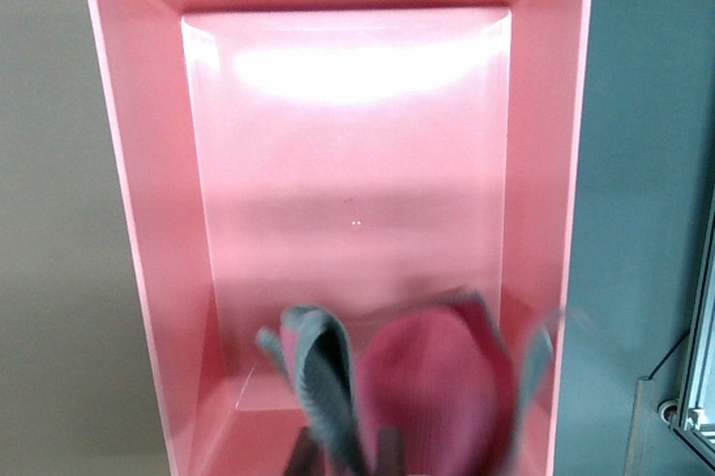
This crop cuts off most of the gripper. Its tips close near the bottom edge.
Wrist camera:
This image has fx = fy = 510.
up/down move to align with the pink bin seen at (136, 215) (tool frame) (millimetres; count up as positive): 76
end effector to the pink bin seen at (136, 215) axial (millimetres): 118
TCP lateral offset to the pink bin seen at (136, 215) (millimetres; positive means left): 122
